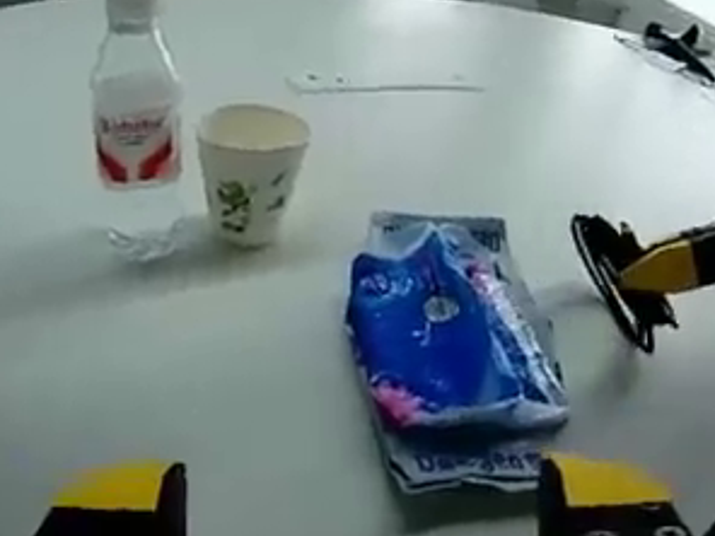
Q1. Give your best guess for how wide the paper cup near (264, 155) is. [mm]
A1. Close to 58 mm.

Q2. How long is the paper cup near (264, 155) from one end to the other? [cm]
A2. I'd say 9.7 cm.

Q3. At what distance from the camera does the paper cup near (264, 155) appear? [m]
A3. 0.296 m.

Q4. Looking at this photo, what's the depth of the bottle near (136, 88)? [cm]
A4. 24.5 cm from the camera.

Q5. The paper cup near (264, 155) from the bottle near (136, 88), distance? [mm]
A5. It comes to 87 mm.

